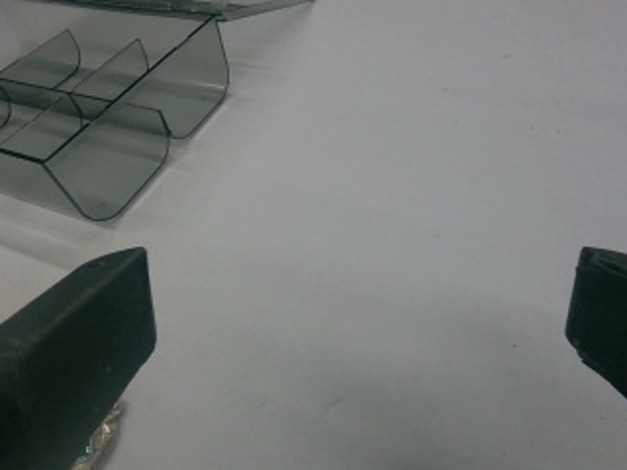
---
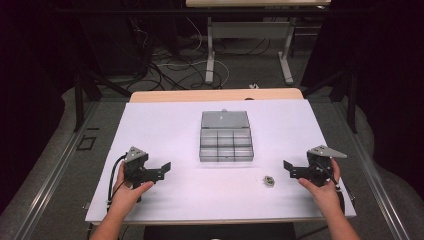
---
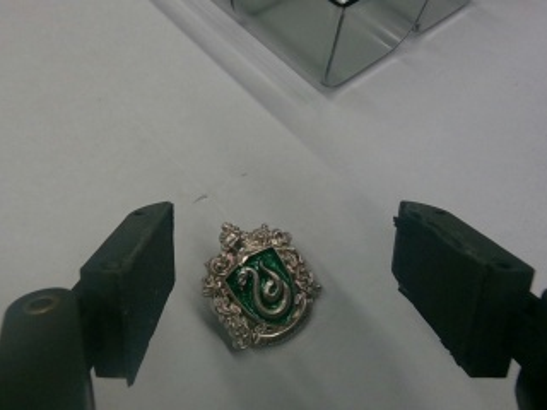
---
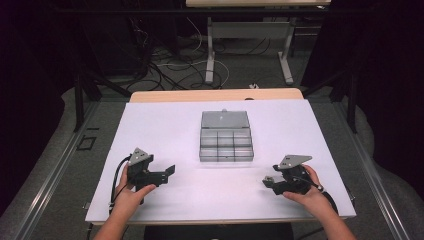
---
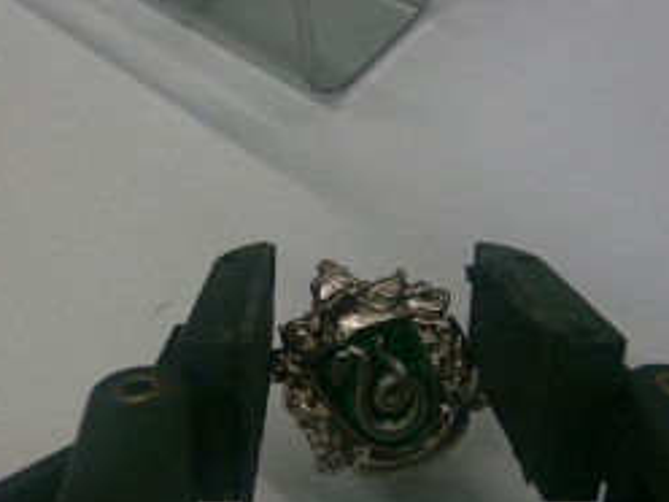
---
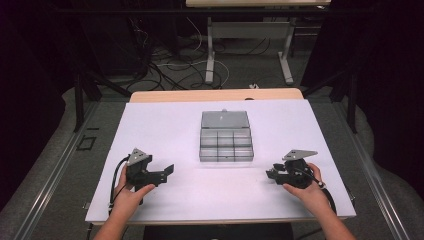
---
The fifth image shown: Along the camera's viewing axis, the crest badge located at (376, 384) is 8.7 centimeters out.
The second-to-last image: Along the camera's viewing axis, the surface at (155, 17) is 19.2 centimeters out.
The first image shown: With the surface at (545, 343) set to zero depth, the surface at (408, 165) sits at 5.9 centimeters.
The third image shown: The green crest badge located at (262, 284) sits 11.7 centimeters from the camera.
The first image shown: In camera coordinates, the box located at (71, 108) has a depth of 23.2 centimeters.
